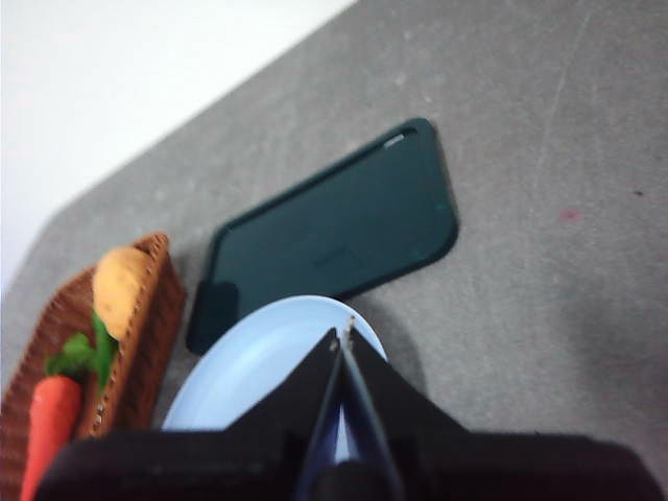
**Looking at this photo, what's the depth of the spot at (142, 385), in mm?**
398

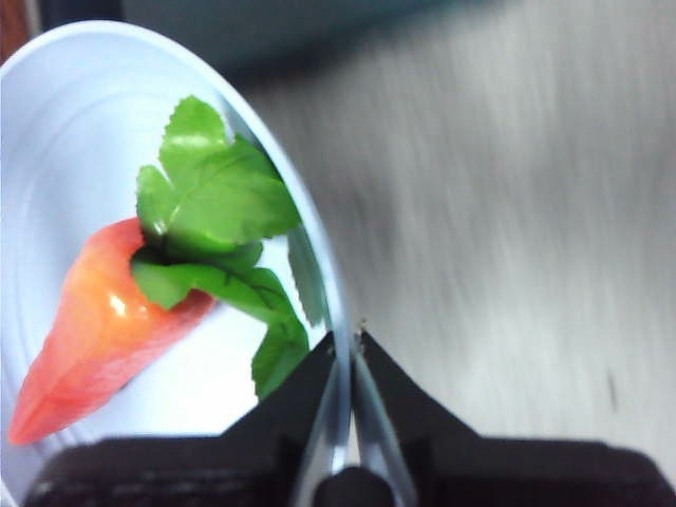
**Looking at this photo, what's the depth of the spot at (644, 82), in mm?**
149

